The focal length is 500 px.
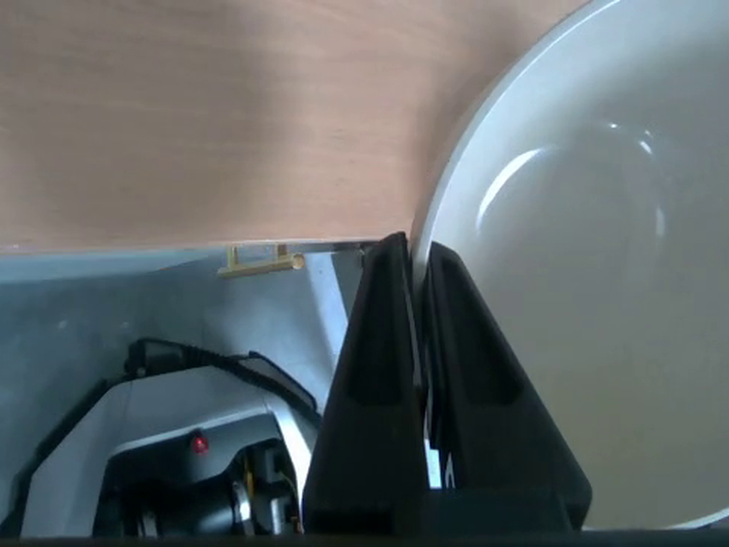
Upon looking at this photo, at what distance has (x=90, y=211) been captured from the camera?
7.32 inches

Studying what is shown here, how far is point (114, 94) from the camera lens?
193 millimetres

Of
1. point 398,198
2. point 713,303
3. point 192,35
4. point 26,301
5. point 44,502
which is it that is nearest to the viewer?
point 713,303

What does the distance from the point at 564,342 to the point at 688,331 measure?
0.042 metres

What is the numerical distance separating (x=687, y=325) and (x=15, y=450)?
1009 millimetres

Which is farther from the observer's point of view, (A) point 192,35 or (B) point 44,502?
(B) point 44,502

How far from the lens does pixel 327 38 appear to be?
10.16 inches

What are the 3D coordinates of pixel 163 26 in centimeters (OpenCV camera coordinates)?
(-8.3, -10.2, 20.6)

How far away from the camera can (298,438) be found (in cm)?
90.5

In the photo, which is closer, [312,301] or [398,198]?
[398,198]

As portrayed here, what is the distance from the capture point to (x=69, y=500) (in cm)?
67.8

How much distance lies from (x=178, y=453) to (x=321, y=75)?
0.700 metres

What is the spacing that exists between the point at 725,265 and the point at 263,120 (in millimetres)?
195

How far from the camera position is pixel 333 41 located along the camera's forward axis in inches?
10.23

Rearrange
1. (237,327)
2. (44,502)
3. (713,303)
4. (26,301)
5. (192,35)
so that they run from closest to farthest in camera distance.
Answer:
1. (713,303)
2. (192,35)
3. (44,502)
4. (26,301)
5. (237,327)

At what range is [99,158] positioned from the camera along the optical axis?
18.9 cm

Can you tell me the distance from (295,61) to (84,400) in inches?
33.65

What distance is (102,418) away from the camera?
0.704 meters

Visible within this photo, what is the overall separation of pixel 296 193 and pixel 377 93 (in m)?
0.082

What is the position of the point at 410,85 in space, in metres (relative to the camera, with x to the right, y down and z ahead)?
(0.028, -0.112, 0.295)

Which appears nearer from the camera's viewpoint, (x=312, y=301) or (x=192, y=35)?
(x=192, y=35)

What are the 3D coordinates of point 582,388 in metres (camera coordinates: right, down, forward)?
(0.074, 0.039, 0.164)

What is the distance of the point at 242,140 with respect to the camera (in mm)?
225
